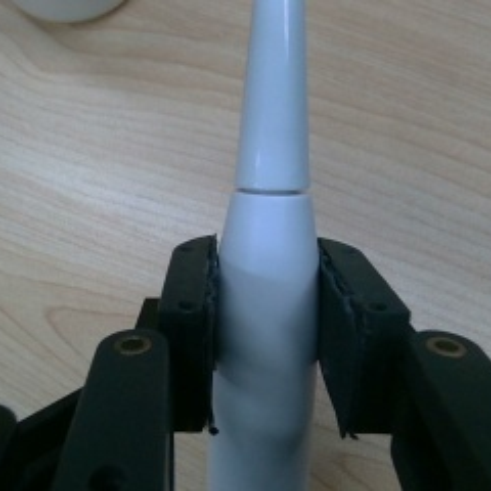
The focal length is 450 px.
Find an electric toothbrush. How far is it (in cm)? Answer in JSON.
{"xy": [275, 205], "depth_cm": 8.7}
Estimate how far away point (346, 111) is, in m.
0.180
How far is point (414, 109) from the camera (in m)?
0.177
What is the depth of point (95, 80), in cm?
19.4
